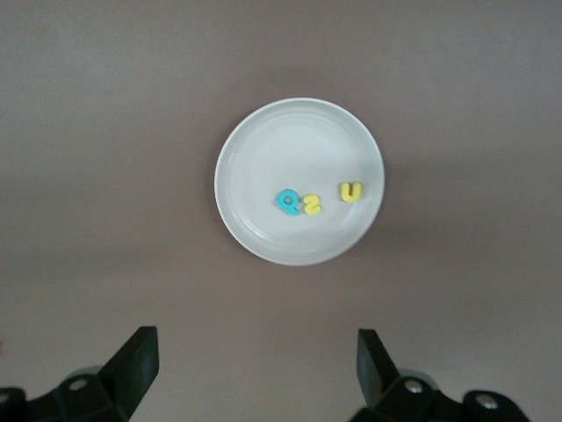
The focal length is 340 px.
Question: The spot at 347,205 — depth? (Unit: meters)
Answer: 0.423 m

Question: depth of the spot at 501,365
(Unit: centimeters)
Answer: 52.3 cm

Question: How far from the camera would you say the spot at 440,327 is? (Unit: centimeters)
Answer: 49.4 cm

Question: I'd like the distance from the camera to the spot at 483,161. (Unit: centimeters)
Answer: 42.7 cm

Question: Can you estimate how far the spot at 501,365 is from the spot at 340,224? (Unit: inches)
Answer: 14.2 in

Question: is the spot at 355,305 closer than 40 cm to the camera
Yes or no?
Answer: No

